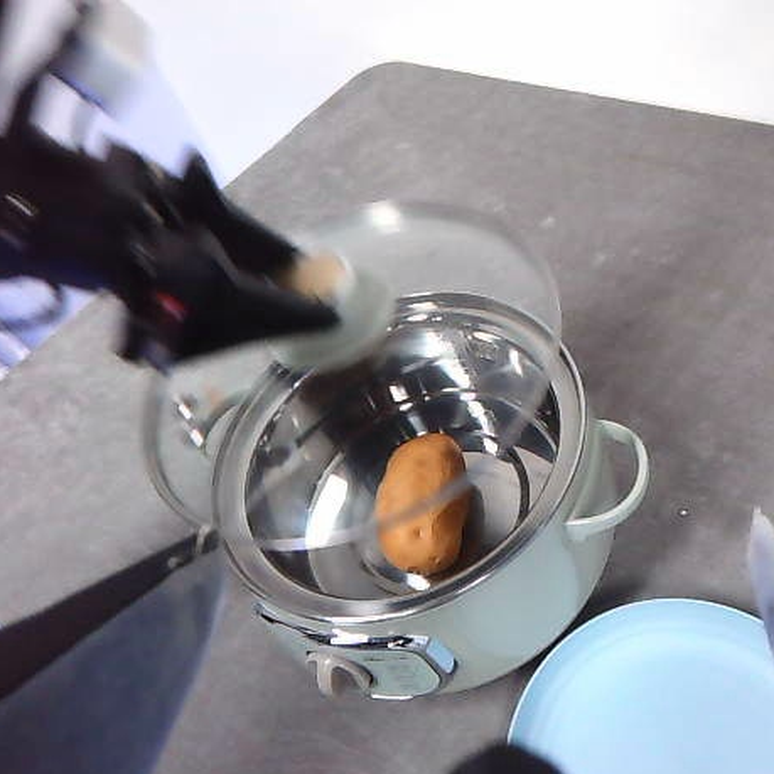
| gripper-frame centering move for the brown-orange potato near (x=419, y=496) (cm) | 4.5 left, 15.1 down |
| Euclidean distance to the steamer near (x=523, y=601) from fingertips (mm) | 304 |
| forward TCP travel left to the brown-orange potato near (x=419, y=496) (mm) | 299 |
